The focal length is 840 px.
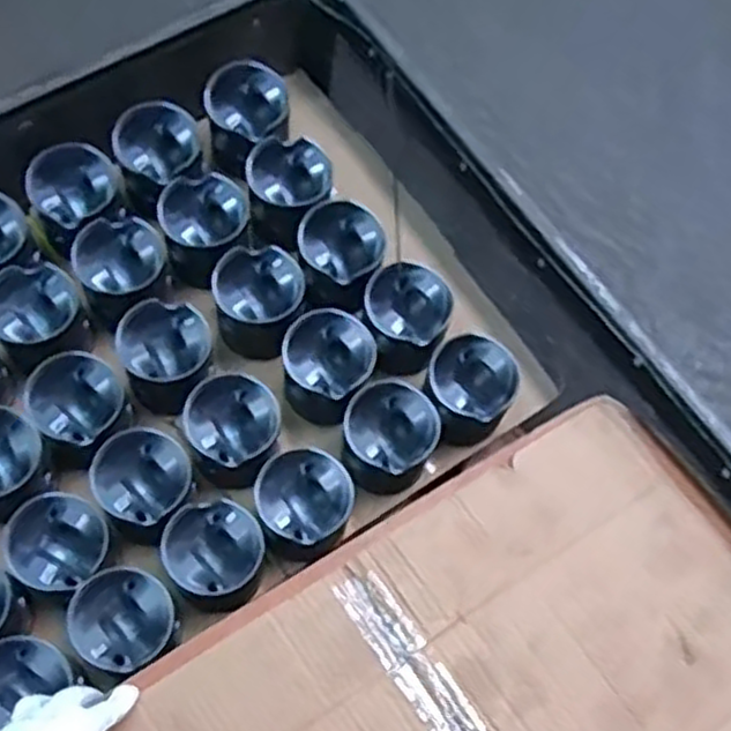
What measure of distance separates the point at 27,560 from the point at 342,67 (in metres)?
0.654

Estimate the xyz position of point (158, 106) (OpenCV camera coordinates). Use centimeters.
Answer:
(-22.0, -26.0, 94.9)

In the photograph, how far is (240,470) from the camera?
772 millimetres

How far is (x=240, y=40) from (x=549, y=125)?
3.261ft

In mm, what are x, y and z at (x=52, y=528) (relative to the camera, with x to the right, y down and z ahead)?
(-285, 150, 739)

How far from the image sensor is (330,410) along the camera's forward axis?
0.820m

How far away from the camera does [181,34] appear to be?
0.945m

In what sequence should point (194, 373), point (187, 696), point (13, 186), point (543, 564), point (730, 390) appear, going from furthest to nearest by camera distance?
point (730, 390)
point (13, 186)
point (194, 373)
point (543, 564)
point (187, 696)

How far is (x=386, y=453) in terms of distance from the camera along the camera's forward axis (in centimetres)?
80.0

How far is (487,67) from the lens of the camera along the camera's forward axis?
1899 mm

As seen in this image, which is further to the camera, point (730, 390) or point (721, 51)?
point (721, 51)

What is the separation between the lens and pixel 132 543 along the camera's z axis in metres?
0.779

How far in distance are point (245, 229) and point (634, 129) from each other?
119.1cm

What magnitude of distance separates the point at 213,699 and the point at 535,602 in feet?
0.944

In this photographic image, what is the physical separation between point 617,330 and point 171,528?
0.450 m

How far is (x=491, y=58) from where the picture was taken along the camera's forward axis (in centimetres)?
191.1

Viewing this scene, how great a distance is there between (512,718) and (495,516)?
17.9cm

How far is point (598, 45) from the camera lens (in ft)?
6.333

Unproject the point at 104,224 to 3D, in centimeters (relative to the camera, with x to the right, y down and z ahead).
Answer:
(-26.5, -13.4, 88.4)

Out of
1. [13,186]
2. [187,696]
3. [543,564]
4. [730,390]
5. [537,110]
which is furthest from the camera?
[537,110]

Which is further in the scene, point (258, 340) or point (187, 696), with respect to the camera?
point (258, 340)

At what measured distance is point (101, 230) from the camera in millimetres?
883

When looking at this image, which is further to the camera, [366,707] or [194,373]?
[194,373]
